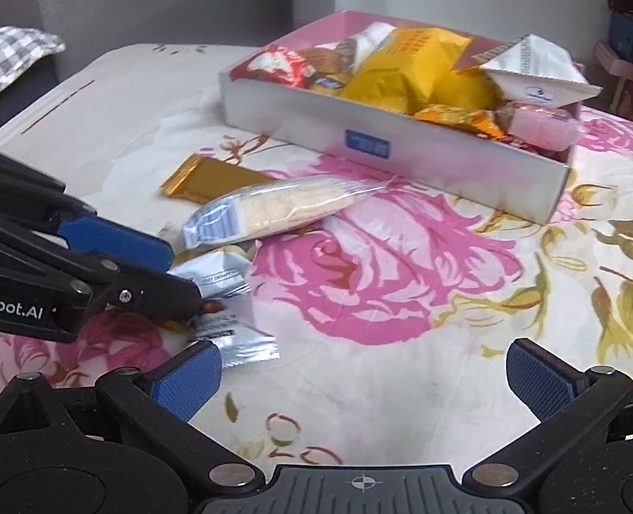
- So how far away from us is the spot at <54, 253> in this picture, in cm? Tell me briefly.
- Estimated at 12.0 cm.
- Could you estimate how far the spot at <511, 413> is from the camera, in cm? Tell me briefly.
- Close to 17.1 cm.
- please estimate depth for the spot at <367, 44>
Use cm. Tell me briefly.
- 34.5 cm, roughly.
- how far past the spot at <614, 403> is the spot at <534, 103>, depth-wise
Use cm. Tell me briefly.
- by 18.9 cm
